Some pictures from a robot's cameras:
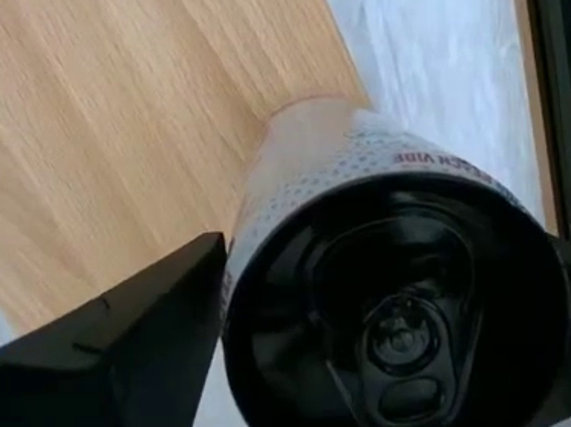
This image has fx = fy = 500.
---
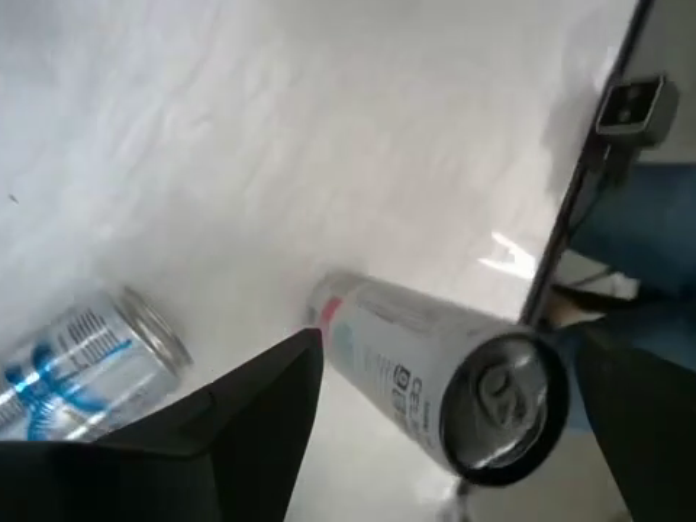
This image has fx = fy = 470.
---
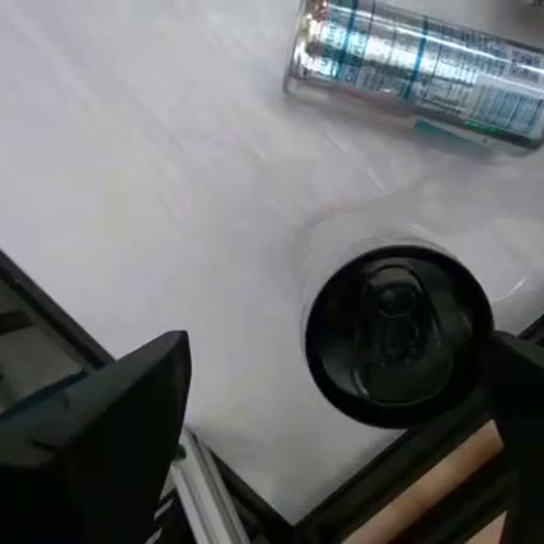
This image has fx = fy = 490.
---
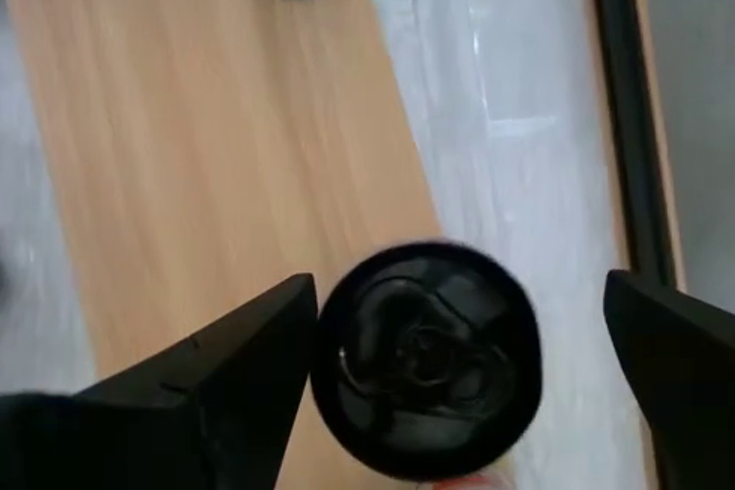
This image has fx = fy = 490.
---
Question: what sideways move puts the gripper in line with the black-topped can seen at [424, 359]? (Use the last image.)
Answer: Maybe 7mm to the left.

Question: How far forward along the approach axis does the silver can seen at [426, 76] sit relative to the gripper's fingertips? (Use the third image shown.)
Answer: 149mm more.

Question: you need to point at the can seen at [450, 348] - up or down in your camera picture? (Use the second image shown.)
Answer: Looks like down.

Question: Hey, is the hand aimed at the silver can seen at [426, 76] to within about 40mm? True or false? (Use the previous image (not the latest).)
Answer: False.

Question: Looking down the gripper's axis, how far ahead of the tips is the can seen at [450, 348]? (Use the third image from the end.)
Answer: Looks like 37mm.

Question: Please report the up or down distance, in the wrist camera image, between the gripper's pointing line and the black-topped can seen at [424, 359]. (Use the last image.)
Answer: Shift 8mm down to line up.

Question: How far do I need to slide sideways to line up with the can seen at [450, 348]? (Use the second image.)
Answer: About 5mm to the right.

